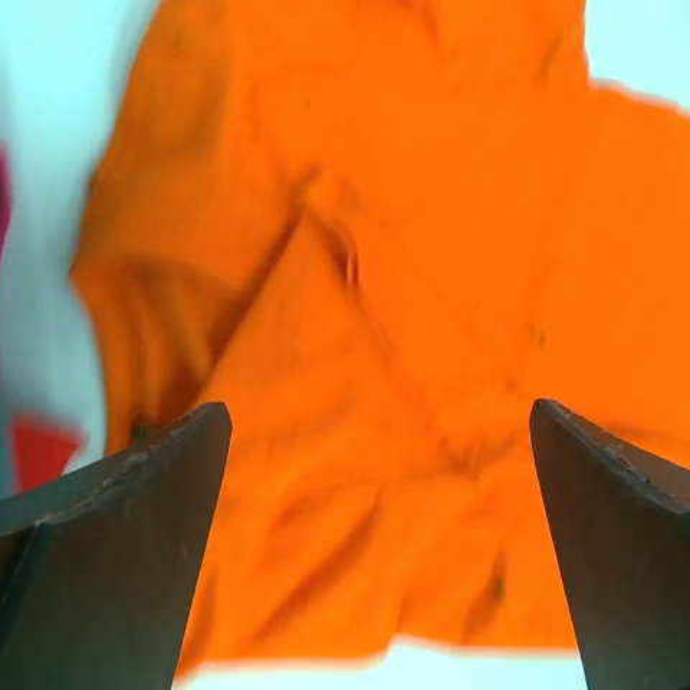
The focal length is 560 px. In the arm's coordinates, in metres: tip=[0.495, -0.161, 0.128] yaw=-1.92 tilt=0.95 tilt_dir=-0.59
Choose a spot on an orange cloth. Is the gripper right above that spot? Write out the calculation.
Orange cloth: pixel (377, 229)
Spot straight below the gripper: (307, 398)
Offset right in the picture ≈ 0.033 m
Offset up in the picture ≈ 0.077 m
Picture right, in the arm's axes = (cos(yaw), sin(yaw)) = (cos(-1.92), sin(-1.92)) = (-0.342, -0.940)
Picture up, in the arm's axes = (-sin(yaw), cos(yaw)) = (0.940, -0.342)
Move = offset right * picture right + offset up * picture up = 0.033 * (-0.342, -0.940) + 0.077 * (0.940, -0.342) = (0.061, -0.057) m
Goal = tip + move = (0.495, -0.161) + (0.061, -0.057) = (0.556, -0.218) m
Length of the move = sqrt(0.061^2 + (-0.057)^2) = 0.083 m
Lined up (within 0.02 m)? 0.083 >= 0.02, so no
